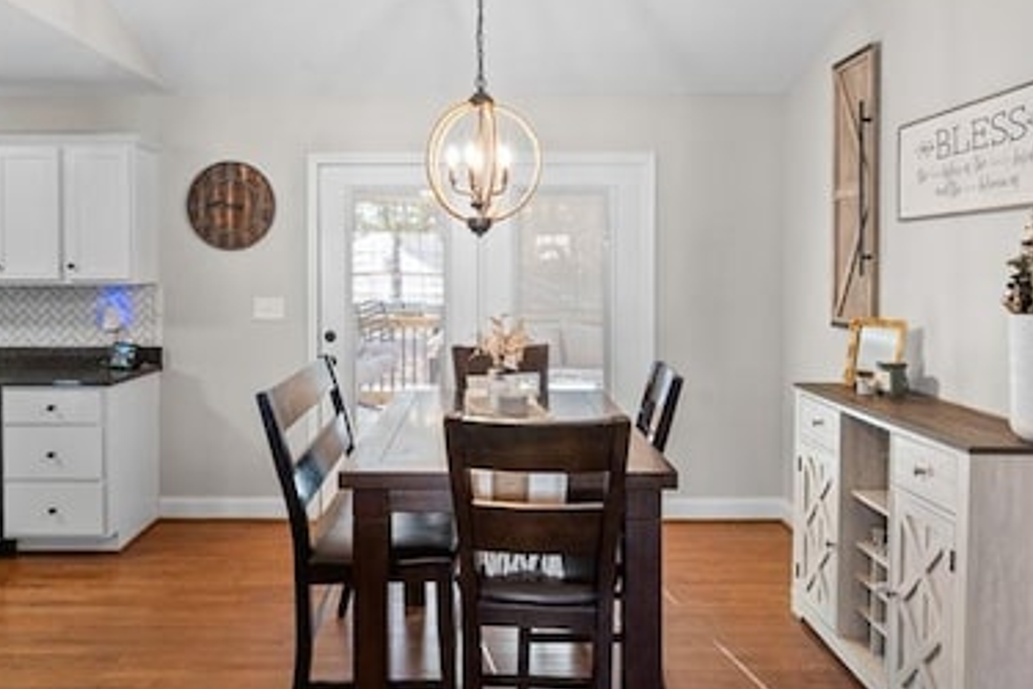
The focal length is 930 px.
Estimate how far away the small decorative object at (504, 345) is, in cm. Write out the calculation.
Endpoints: (505, 314), (505, 369)
Physical size ≈ 18.8 cm
Size in pixels = 369 - 314 = 55 px
Depth = focal length · physical size / size in pixels = 930 · 18.8 / 55 = 317.9 cm
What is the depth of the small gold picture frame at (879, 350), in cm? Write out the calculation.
Endpoints: (854, 319), (854, 385)
Physical size ≈ 25.7 cm
Size in pixels = 385 - 319 = 66 px
Depth = focal length · physical size / size in pixels = 930 · 25.7 / 66 = 362.1 cm
